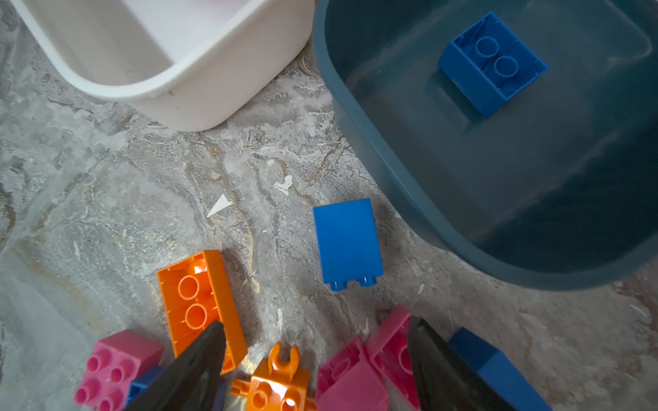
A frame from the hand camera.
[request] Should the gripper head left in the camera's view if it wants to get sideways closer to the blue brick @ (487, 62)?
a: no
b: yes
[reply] a: no
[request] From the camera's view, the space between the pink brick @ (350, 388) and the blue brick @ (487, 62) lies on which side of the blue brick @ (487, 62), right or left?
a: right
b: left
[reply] b: left
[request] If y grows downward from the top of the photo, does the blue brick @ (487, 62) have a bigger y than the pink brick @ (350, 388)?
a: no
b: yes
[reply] a: no
